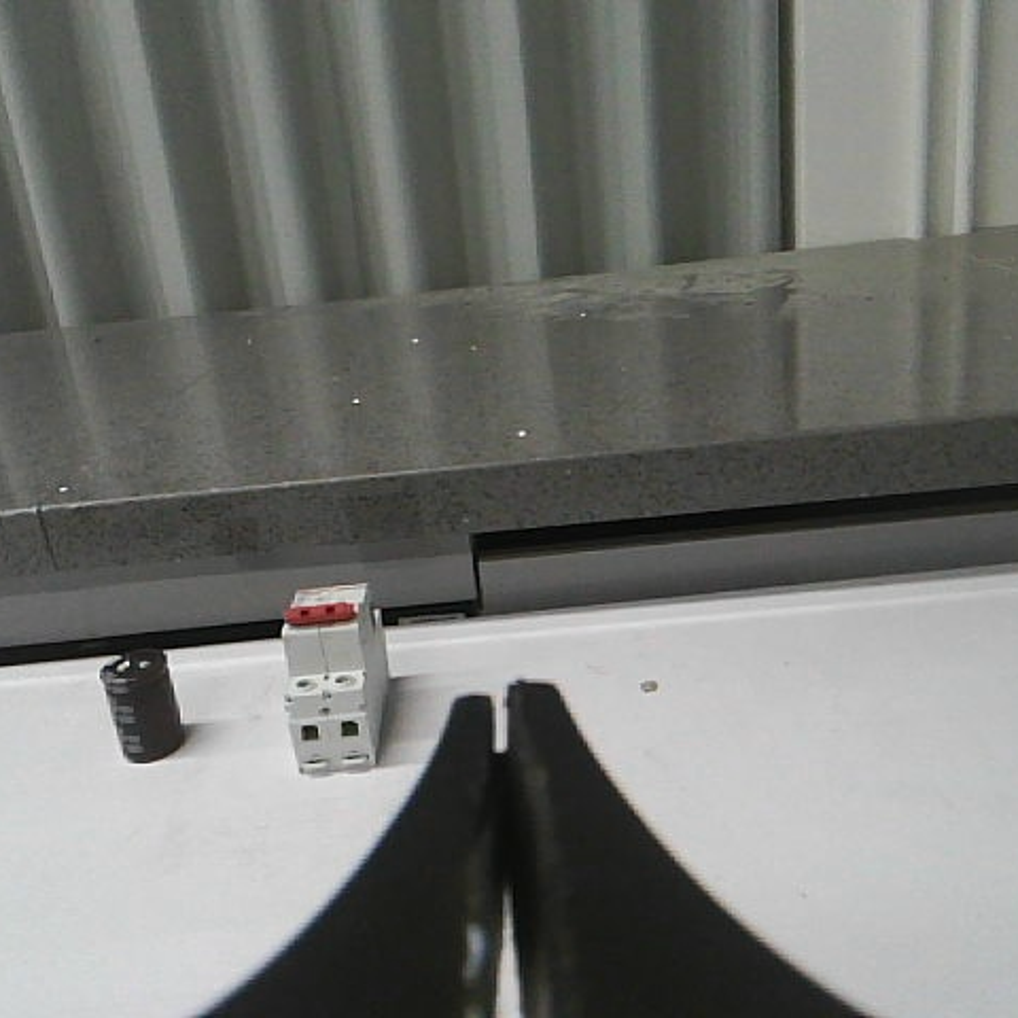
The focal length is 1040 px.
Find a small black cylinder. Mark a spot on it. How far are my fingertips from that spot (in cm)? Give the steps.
Where the fingertips would meet: at (522, 771), depth ~ 11.7 cm
Small black cylinder: at (136, 679), depth ~ 48.3 cm
Ahead = object depth - fingertip depth = 48.3 - 11.7 = 36.6 cm
Right of the fingertips ~ -16.8 cm
Down from the fingertips ~ 5.8 cm
Distance = sqrt(ahead**2 + right**2 + down**2) = sqrt(36.6**2 + (-16.8)**2 + 5.8**2) = 40.7 cm
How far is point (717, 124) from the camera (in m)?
1.010
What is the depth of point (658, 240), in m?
1.025
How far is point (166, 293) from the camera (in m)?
1.072
